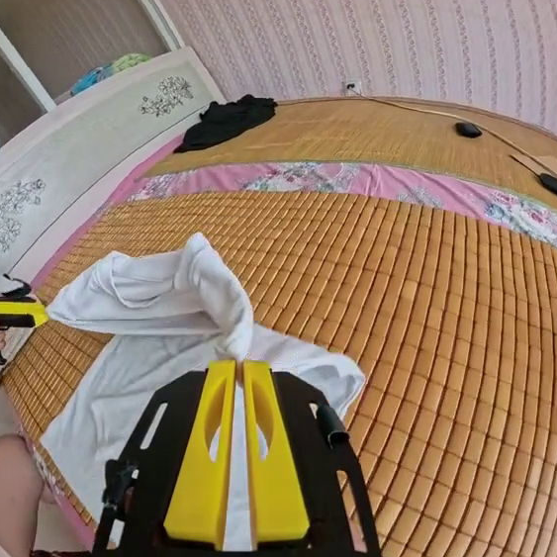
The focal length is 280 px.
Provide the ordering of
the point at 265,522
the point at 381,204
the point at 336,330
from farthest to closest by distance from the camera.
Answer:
the point at 381,204
the point at 336,330
the point at 265,522

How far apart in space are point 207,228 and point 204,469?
2.283ft

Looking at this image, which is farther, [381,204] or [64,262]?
[64,262]

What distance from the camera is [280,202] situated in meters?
0.707

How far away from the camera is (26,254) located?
2.986 ft

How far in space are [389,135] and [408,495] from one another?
1.031m

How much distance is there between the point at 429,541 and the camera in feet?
0.611

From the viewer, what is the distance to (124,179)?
1250 millimetres

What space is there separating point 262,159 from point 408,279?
0.697 metres

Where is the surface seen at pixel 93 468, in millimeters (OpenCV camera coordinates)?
(-303, 293, 310)

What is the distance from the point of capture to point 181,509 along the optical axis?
4.6 centimetres

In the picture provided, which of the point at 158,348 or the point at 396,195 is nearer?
the point at 158,348

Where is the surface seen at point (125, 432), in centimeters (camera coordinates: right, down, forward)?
(-24.6, 23.6, 34.9)

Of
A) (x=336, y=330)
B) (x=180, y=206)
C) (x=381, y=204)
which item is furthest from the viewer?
(x=180, y=206)

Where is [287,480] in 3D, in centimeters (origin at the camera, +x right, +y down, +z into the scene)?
(0.4, 5.1, 5.8)

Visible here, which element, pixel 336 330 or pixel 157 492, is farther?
pixel 336 330

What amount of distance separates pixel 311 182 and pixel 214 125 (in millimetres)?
857

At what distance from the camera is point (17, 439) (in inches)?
15.20

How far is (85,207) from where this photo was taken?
1.119 metres

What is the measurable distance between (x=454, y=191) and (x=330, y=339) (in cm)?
51.7

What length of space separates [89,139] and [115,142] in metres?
0.133

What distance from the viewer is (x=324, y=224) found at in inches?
23.65

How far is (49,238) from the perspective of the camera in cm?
99.5
